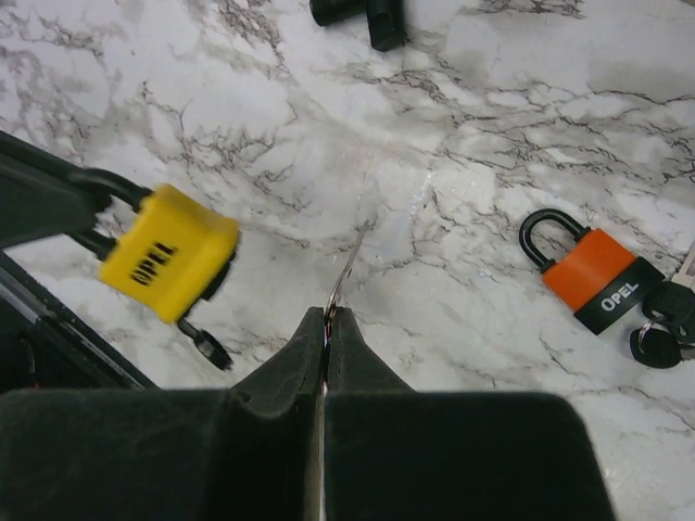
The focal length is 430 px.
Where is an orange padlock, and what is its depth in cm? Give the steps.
Location: (599, 279)
Endpoints: (535, 211), (631, 307)
Size in the image = √((631 − 535)² + (307 − 211)²) = 136 px
Actual size ≈ 7.1 cm
Depth = focal length × actual size / size in the image = 430 × 7.1 / 136 = 22.4 cm
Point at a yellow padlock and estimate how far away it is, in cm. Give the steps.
Location: (165, 261)
Endpoints: (140, 302), (201, 205)
Size in the image = √((201 − 140)² + (302 − 205)²) = 115 px
Actual size ≈ 4.5 cm
Depth = focal length × actual size / size in the image = 430 × 4.5 / 115 = 16.8 cm
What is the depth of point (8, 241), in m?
0.152
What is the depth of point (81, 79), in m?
0.399
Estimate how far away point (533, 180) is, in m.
0.258
